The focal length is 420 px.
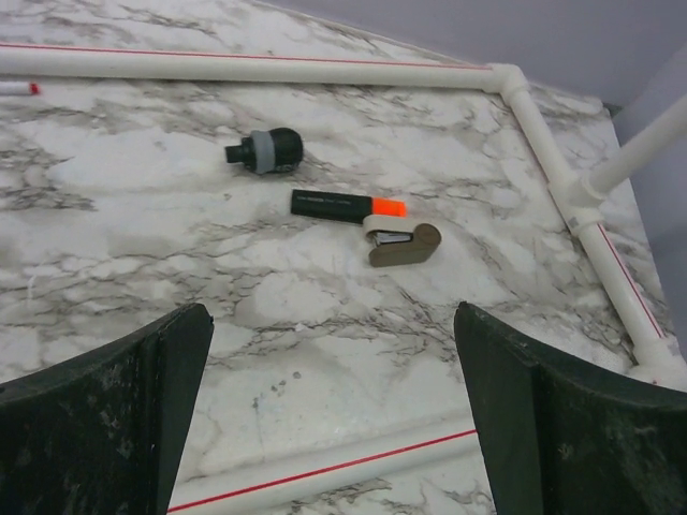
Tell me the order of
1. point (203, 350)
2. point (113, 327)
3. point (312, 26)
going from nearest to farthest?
point (203, 350), point (113, 327), point (312, 26)

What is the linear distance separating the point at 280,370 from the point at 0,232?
232 millimetres

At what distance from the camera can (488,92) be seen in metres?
0.531

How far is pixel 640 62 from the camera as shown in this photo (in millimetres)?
538

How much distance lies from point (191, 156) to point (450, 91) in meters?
0.319

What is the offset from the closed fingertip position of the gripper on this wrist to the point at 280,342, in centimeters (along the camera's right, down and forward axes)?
(-4.5, 4.3, 17.2)

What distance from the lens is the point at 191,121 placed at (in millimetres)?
398

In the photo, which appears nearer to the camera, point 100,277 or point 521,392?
point 521,392

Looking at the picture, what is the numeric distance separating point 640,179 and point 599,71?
15.7 cm

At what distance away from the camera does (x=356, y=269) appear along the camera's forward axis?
1.200ft

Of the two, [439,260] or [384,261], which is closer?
[384,261]

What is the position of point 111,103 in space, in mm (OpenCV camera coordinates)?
(-218, -145, 385)

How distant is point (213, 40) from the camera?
45.8 centimetres

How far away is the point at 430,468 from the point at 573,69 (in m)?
0.537

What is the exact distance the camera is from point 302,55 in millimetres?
481

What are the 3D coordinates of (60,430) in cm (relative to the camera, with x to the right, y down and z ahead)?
(-5.0, 3.0, 7.3)

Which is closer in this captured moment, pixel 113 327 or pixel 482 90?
pixel 113 327

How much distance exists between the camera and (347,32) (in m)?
0.522

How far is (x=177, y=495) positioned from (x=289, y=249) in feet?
0.634

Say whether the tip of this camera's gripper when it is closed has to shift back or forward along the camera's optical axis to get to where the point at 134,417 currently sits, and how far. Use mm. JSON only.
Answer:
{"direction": "back", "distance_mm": 52}

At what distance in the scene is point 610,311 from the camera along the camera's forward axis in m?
0.413

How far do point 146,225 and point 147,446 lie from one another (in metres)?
0.271

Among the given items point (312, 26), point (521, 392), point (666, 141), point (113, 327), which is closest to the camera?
point (521, 392)

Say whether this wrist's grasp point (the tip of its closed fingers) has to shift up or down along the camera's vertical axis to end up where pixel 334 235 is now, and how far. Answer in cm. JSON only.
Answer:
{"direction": "up", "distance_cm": 4.2}

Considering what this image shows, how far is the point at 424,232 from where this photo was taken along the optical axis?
369mm

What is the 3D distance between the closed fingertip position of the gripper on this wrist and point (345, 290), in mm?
205

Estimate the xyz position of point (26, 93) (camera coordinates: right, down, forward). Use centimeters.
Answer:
(-28.3, -14.7, 36.6)
